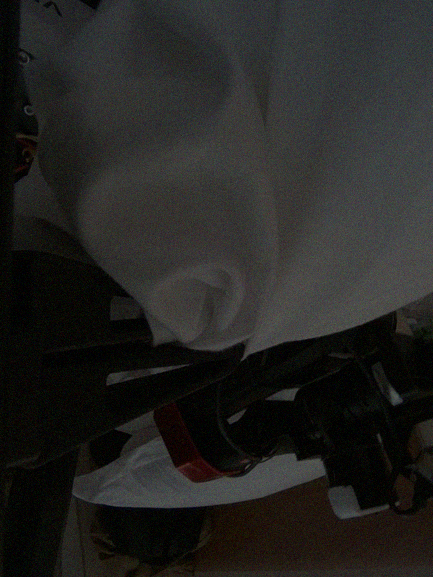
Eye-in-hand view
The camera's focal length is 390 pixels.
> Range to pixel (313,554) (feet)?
Roughly 4.5 feet
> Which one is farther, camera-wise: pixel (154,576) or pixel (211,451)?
Pixel (154,576)
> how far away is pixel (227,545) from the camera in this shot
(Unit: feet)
Roughly 5.4 feet
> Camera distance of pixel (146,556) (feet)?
Roughly 4.7 feet
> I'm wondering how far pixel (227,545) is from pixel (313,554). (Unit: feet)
Roughly 1.4 feet
